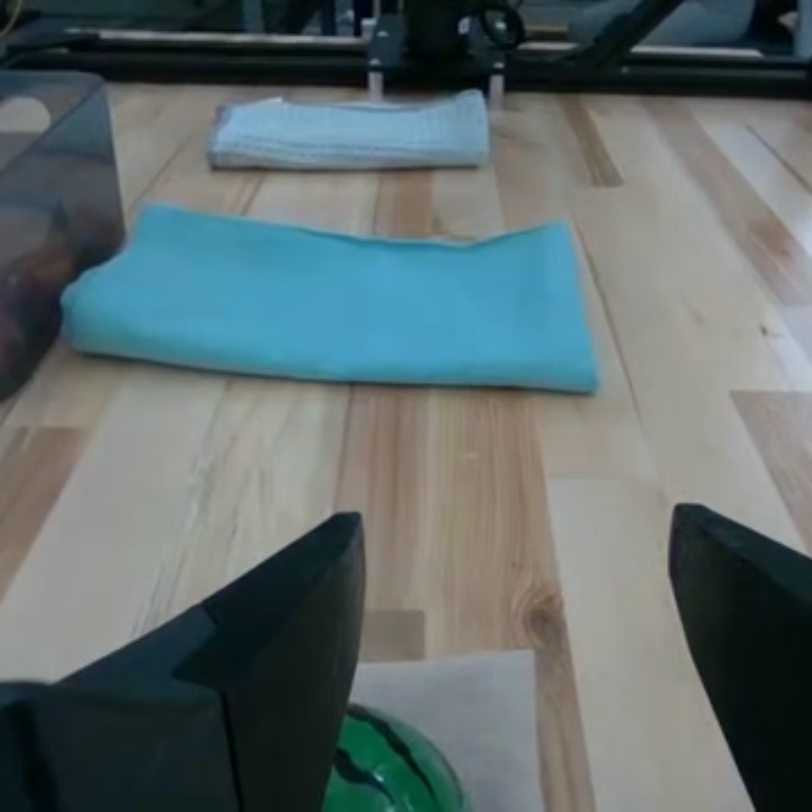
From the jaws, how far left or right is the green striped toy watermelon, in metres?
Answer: Left by 0.019 m
